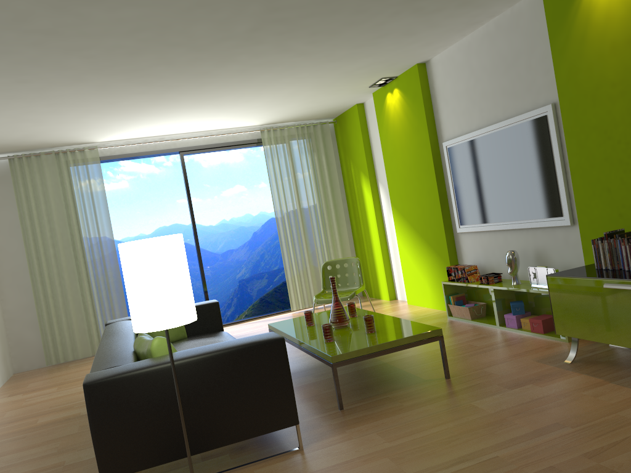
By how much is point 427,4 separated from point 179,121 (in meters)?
3.46

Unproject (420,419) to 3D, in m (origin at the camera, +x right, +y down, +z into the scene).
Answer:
(0.59, 1.03, 3.07)

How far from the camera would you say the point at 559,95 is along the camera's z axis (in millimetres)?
3953

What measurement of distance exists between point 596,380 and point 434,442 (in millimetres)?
1160

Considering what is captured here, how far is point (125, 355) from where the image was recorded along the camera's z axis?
3.11 m

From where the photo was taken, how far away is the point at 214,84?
5146 millimetres

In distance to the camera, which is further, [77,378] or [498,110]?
[77,378]

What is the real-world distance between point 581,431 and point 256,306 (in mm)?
11478

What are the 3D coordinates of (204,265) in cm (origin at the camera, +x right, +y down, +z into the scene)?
(-273, 71, 1347)

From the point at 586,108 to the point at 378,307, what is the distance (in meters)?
3.78

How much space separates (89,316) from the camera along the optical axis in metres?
6.75

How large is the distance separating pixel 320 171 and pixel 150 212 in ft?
21.9

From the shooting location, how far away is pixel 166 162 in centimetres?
1326

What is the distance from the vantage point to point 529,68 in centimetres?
433

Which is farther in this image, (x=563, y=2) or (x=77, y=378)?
(x=77, y=378)

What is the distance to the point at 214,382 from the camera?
9.06 ft

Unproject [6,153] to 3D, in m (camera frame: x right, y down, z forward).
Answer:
(-3.72, -1.00, 6.58)

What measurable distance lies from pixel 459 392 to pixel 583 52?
7.94 ft

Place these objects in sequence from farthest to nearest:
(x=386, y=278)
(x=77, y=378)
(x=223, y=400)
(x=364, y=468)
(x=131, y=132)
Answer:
(x=386, y=278), (x=131, y=132), (x=77, y=378), (x=223, y=400), (x=364, y=468)

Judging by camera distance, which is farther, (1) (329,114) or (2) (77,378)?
(1) (329,114)

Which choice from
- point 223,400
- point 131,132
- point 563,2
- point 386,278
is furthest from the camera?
point 386,278

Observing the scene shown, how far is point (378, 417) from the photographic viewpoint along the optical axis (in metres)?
3.20

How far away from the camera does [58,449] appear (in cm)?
360
